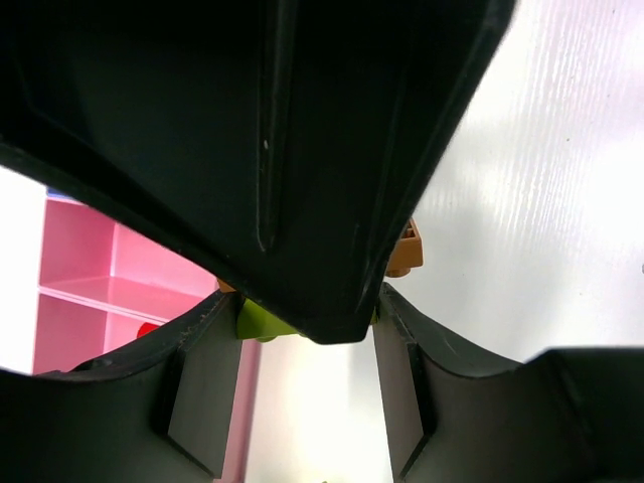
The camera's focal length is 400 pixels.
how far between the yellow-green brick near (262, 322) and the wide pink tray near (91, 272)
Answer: Estimated: 11.6 inches.
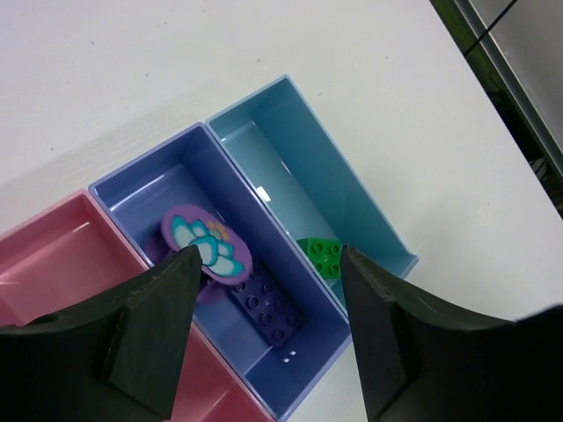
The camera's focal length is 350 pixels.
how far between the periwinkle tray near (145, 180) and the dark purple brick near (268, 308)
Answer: Estimated: 5.2 inches.
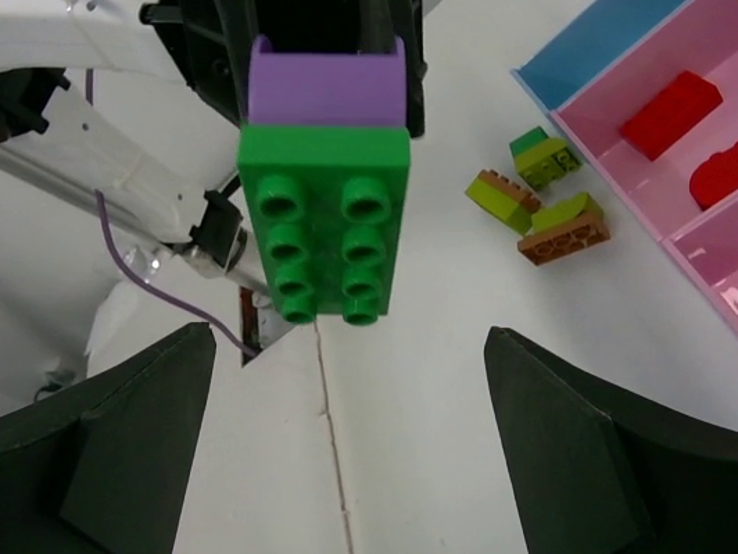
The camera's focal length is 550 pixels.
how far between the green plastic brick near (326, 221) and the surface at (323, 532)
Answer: Estimated: 18.1 inches.
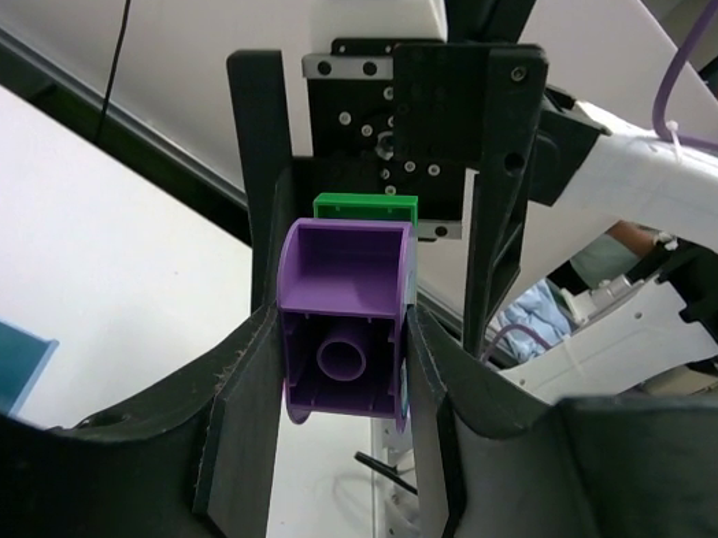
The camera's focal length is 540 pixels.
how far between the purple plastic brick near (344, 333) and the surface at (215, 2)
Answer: Estimated: 28.7 inches.
